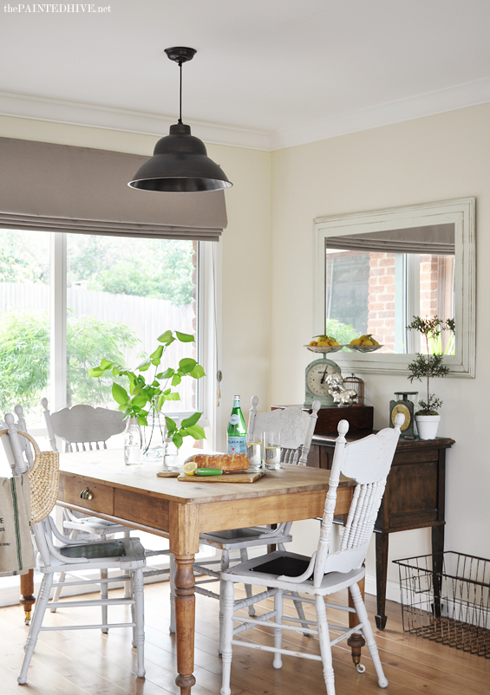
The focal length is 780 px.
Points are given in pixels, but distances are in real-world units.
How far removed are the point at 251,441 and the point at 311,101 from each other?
1.90m

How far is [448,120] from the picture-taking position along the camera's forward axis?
13.1ft

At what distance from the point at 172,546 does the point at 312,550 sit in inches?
87.9

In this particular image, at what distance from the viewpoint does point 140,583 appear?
3170 mm

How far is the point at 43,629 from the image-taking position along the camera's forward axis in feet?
9.96

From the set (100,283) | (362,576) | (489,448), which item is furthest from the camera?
(100,283)

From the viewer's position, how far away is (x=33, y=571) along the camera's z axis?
393cm

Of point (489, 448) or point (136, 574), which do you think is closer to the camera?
point (136, 574)

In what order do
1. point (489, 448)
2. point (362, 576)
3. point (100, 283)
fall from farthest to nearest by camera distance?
point (100, 283)
point (489, 448)
point (362, 576)

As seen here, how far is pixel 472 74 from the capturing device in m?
3.74

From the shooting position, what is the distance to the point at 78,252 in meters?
4.44

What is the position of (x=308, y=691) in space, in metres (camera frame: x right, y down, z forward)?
(0.25, 1.36, 3.08)

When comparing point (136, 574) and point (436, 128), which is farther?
point (436, 128)

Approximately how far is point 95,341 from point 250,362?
1.03 meters

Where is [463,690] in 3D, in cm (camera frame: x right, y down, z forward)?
(86, 135, 308)

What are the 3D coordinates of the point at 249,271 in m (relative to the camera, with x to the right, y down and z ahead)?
(0.03, -0.49, 4.99)

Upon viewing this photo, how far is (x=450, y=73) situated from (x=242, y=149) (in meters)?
1.55

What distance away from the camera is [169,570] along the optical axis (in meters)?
3.64

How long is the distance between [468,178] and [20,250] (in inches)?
94.5

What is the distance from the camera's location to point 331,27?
10.5 feet

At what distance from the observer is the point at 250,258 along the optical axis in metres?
4.99

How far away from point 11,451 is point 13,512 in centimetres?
32

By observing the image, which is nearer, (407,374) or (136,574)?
(136,574)
